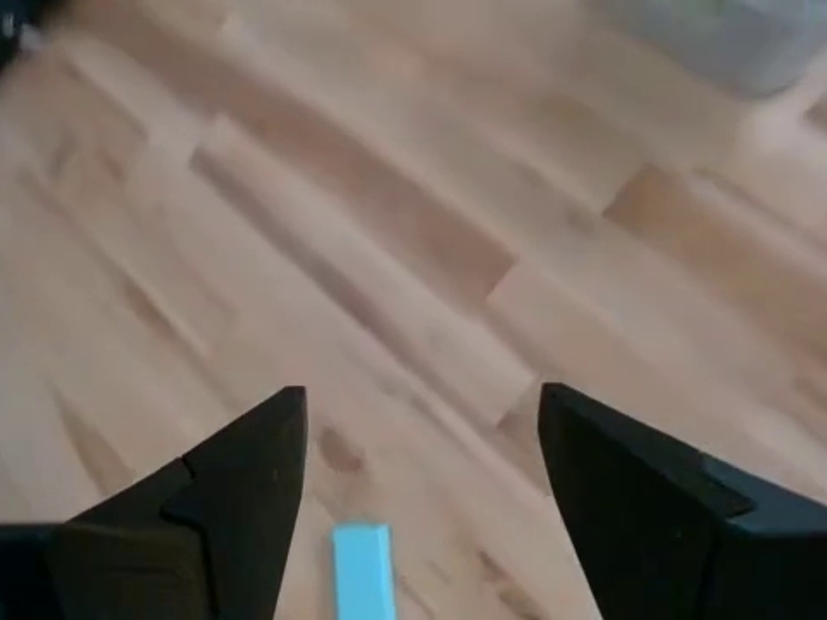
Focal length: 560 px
how far do I still have to push forward to be even with the loose bar seen at 364,574 Answer: 14.0 centimeters
Before approaching the loose bar seen at 364,574, how far must I move horizontally and vertically to be lined up? Answer: left by 1.8 centimeters and down by 18.8 centimeters
